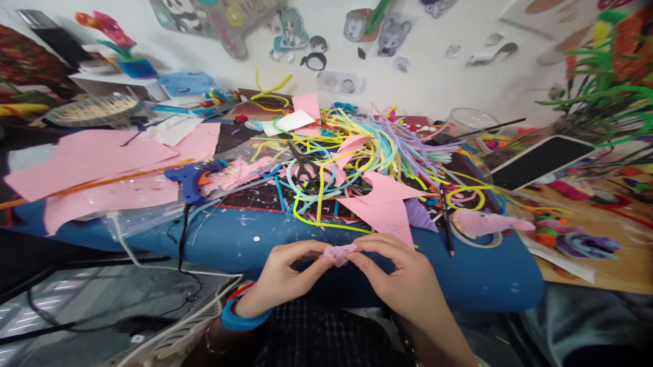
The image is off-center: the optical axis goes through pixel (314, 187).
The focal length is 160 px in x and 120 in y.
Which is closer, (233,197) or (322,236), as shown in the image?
(322,236)

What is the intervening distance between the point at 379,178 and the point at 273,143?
0.26 m

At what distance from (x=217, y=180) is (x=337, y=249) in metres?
0.28

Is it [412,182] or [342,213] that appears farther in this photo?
[412,182]

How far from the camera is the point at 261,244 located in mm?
266

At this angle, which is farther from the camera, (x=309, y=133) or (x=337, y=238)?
(x=309, y=133)

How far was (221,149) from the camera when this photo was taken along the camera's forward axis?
38.3cm

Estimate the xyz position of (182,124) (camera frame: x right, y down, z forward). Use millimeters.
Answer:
(-338, -215, 413)

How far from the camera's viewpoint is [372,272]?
0.551ft

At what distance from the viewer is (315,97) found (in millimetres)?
448

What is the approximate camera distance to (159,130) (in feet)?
1.28

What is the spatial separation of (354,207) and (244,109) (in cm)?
52.3

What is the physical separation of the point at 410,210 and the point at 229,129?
49.0 centimetres

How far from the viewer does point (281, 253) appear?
18.3 cm

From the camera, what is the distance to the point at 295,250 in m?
0.18

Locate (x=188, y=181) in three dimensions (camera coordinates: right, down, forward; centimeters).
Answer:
(-22.2, -1.5, 28.4)

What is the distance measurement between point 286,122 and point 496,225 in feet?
1.68

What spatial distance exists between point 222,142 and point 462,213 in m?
0.55

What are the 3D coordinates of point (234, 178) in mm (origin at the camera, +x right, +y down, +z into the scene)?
(-159, -24, 319)

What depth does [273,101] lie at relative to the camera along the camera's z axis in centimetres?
53.9

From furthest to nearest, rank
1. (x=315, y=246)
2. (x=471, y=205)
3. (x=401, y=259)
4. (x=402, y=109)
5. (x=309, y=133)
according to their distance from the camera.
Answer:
(x=402, y=109), (x=309, y=133), (x=471, y=205), (x=315, y=246), (x=401, y=259)

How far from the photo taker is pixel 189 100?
1.501 ft

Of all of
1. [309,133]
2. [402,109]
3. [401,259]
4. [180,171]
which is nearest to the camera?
[401,259]
